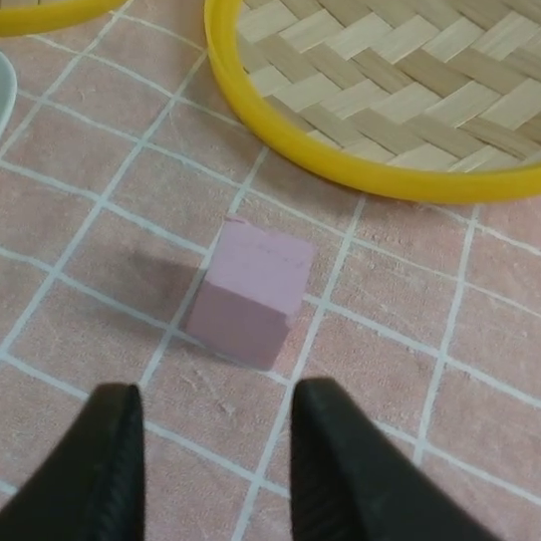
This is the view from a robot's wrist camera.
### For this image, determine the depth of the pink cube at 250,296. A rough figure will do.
Approximately 0.30 m.

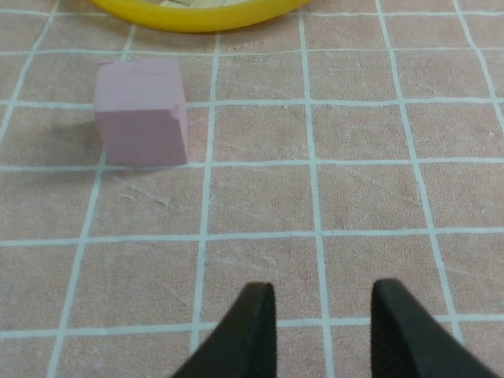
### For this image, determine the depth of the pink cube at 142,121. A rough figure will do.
Approximately 0.24 m.

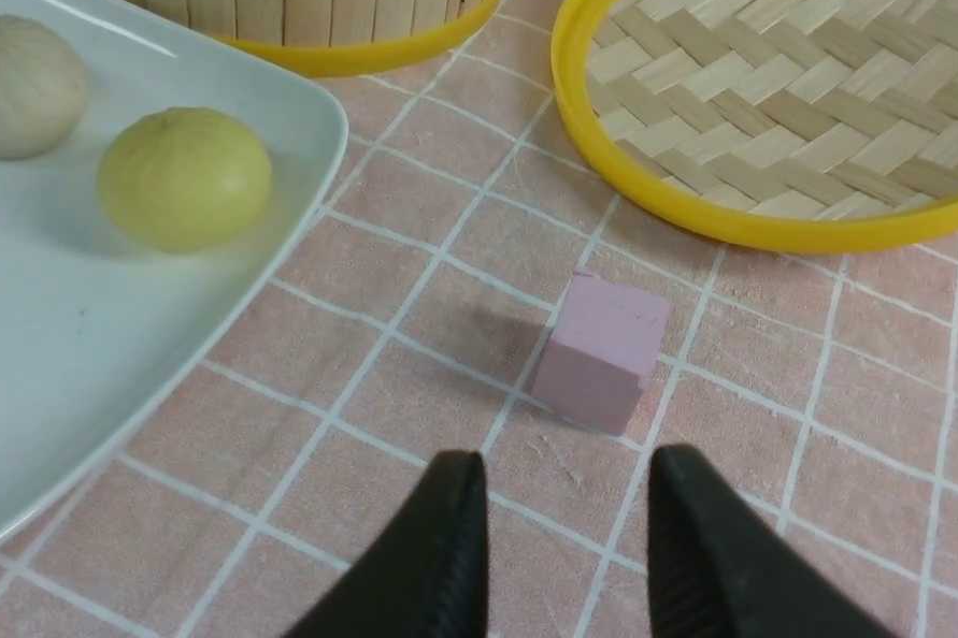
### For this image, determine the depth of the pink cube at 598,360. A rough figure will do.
Approximately 0.30 m.

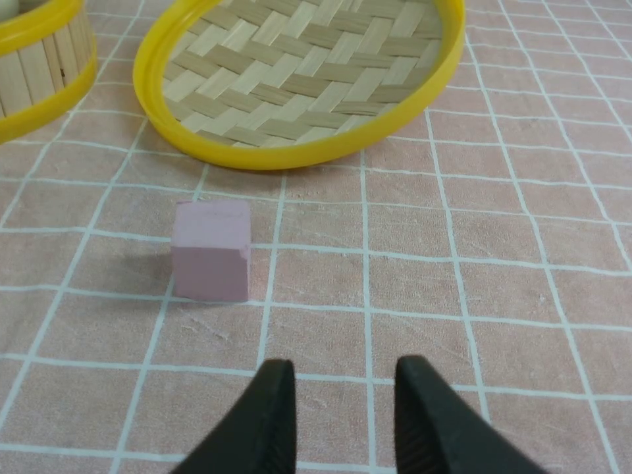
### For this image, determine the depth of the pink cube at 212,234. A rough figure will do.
Approximately 0.27 m.

